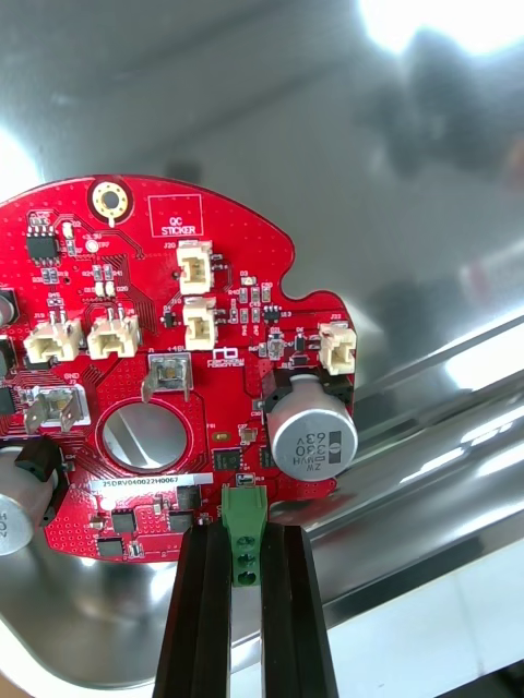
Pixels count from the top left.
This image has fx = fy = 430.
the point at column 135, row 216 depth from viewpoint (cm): 9.2
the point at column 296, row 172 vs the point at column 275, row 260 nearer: point at column 275, row 260
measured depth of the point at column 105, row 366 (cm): 10.3
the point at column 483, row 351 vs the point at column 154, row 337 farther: point at column 483, row 351
